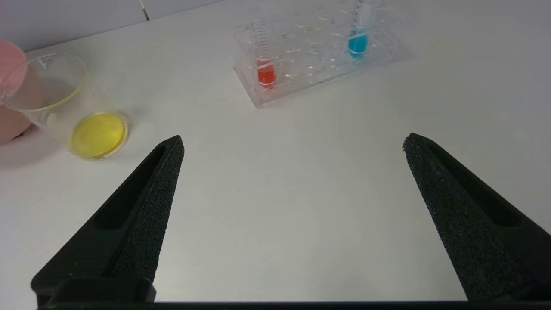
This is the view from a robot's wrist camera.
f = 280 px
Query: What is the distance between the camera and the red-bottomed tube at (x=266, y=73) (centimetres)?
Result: 37.3 cm
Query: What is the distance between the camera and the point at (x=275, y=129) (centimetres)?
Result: 38.5 cm
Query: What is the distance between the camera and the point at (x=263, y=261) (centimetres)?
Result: 30.1 cm
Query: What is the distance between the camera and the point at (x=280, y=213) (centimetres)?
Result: 32.7 cm
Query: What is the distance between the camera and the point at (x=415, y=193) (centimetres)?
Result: 34.2 cm
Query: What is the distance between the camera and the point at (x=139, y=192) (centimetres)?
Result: 8.6 cm
